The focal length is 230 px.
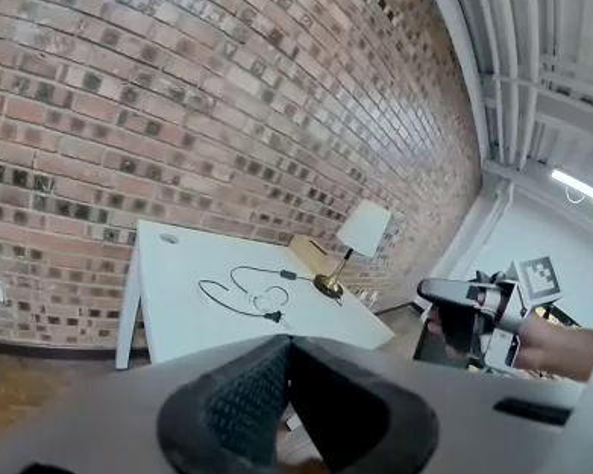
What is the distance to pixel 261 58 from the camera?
1.943 ft

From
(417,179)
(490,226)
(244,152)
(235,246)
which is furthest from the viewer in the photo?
(490,226)

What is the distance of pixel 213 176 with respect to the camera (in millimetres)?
719

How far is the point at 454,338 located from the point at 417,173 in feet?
5.002

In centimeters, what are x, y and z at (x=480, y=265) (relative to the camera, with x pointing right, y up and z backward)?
(271.4, -44.5, -288.8)

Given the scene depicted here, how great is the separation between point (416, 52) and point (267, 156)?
1.014 m

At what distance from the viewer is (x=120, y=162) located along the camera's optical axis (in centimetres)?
52.7

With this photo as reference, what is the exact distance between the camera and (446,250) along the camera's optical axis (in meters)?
3.344

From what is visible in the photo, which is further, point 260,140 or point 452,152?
point 452,152

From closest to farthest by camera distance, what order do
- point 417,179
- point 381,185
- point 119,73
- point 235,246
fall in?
point 119,73 → point 235,246 → point 381,185 → point 417,179

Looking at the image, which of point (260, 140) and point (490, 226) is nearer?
point (260, 140)

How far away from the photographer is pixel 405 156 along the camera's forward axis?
1.326 meters

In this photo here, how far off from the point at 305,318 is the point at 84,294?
0.786 metres

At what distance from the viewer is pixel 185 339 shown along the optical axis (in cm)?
37.6

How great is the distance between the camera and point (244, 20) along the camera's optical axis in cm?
49.8

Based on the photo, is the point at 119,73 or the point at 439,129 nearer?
the point at 119,73

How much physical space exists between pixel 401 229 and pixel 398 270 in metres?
0.676

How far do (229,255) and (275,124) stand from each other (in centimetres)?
48.1

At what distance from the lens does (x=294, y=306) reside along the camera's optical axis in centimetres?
67.2

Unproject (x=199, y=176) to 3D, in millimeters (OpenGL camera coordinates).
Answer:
(-315, 197, -691)

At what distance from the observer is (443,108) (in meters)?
1.324

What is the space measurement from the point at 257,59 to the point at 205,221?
1.887 feet

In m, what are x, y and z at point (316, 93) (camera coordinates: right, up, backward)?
(0.078, 0.539, -0.766)
